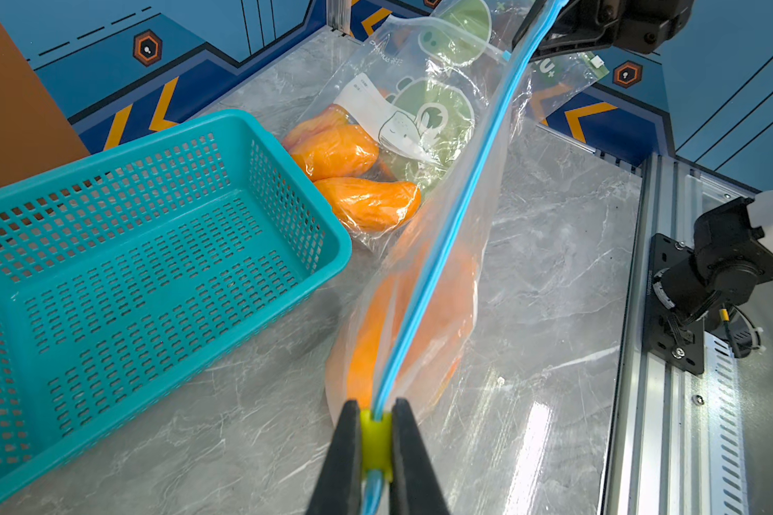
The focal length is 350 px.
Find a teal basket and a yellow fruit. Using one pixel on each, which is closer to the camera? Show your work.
Teal basket: pixel (81, 285), depth ≈ 40.4 cm
Yellow fruit: pixel (338, 153), depth ≈ 46.4 cm
Comparison: 40.4 < 46.4
Answer: teal basket
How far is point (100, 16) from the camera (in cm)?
42.7
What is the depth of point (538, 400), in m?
0.399
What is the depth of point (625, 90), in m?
0.644
